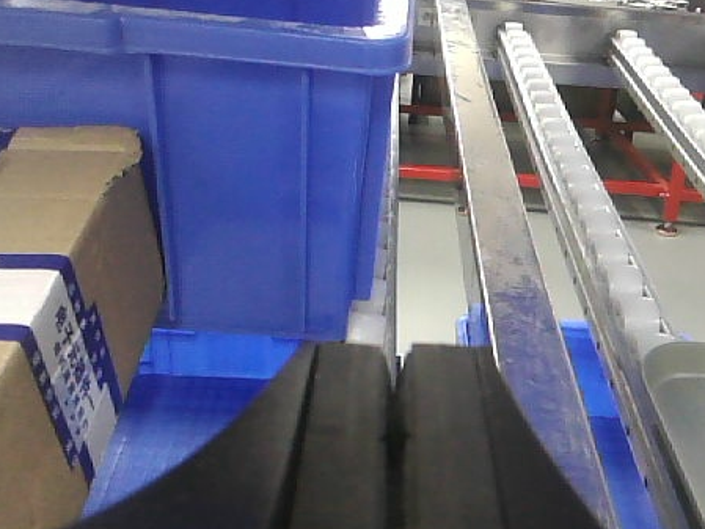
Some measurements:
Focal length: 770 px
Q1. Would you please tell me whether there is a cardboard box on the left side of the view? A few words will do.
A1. Yes, a brown cardboard box.

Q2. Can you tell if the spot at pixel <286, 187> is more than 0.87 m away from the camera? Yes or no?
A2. No

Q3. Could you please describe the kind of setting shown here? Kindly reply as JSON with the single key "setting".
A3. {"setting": "an industrial or warehouse-like area with metal rails and rows of rollers"}

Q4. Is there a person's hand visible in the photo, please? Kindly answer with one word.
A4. No

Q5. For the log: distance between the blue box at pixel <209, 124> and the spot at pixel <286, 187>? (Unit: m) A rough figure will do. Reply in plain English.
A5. About 0.05 m, straight-line.

